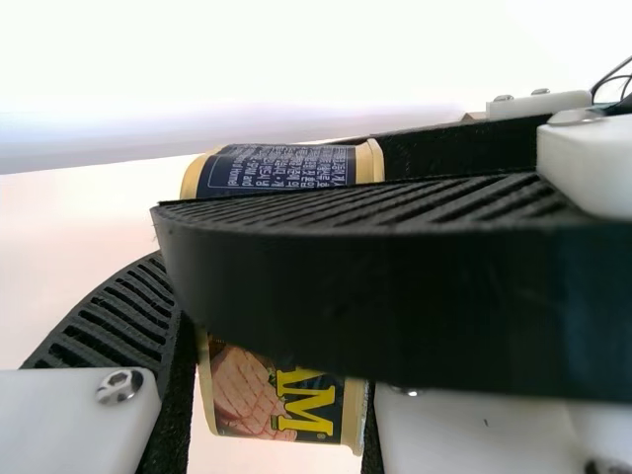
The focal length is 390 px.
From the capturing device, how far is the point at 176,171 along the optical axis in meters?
0.413

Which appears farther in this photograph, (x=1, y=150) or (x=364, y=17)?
(x=364, y=17)

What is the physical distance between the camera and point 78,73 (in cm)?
35.3

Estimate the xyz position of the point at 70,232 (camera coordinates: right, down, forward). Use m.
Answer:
(-0.211, 0.002, 0.328)

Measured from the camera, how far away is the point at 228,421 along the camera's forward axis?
0.112 meters

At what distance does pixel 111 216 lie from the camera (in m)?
0.350

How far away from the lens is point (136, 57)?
0.369 meters

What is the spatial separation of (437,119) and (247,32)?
0.445 m

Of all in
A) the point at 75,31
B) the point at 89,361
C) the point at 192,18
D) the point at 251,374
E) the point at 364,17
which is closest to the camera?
the point at 89,361

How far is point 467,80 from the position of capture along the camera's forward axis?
68.4 cm

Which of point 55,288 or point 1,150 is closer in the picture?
point 55,288

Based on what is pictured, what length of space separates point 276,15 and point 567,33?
2.080 ft

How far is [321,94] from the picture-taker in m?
0.527

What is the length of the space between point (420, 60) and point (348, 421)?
0.583m

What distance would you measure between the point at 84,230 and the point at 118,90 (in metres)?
0.150

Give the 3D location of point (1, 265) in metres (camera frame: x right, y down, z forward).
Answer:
(-0.241, 0.026, 0.292)

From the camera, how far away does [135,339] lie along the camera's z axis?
0.270ft

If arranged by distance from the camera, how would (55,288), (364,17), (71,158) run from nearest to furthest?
(55,288), (71,158), (364,17)

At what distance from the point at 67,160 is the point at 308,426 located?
16.55 inches

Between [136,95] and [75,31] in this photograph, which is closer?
[75,31]

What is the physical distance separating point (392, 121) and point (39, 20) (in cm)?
49.7

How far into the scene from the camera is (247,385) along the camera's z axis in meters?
0.107

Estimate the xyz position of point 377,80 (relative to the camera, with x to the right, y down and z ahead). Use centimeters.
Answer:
(9.1, -22.1, 56.4)
